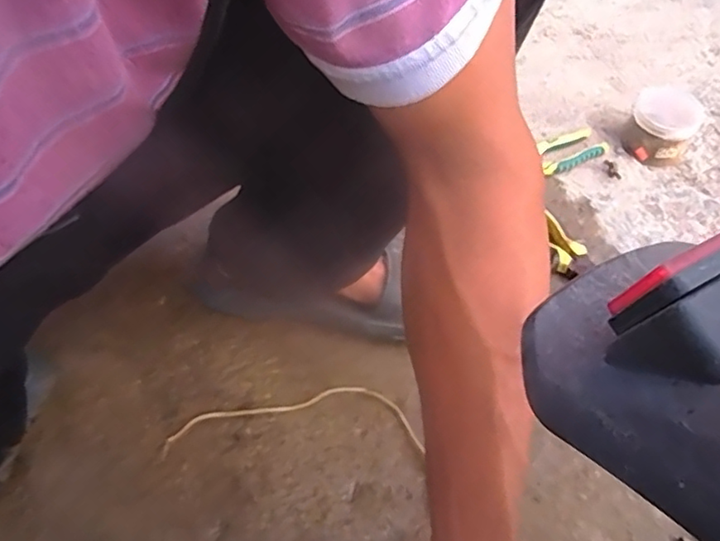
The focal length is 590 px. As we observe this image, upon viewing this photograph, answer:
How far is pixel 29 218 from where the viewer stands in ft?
0.863

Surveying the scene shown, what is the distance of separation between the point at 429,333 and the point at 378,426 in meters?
0.240

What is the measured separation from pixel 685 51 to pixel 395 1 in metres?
0.906

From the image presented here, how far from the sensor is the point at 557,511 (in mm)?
507

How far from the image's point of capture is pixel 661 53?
946mm

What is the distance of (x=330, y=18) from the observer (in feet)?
0.803

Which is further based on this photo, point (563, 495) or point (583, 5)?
point (583, 5)

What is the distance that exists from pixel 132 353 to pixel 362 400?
242 millimetres

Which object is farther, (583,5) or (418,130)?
(583,5)

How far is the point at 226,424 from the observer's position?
0.554 m

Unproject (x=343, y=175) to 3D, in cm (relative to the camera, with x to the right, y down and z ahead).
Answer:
(-1.3, -8.2, 51.4)

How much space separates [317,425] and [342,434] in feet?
0.081

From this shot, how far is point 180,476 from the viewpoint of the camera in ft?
1.732

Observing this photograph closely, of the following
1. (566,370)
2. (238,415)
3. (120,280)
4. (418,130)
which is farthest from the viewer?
(120,280)

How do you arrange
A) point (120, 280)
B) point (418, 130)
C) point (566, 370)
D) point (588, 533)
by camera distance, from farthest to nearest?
point (120, 280) > point (588, 533) > point (418, 130) > point (566, 370)

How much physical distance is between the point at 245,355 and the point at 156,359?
89 mm

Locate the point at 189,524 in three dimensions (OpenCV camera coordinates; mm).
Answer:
(-144, 216, 507)

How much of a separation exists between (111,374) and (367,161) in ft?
1.083

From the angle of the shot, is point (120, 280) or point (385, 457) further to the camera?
point (120, 280)

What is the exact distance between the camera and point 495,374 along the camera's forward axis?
0.319m

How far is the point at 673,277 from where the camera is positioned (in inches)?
6.01

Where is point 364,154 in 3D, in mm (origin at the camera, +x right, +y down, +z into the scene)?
(5, -98, 503)

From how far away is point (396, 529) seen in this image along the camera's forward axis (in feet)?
1.636
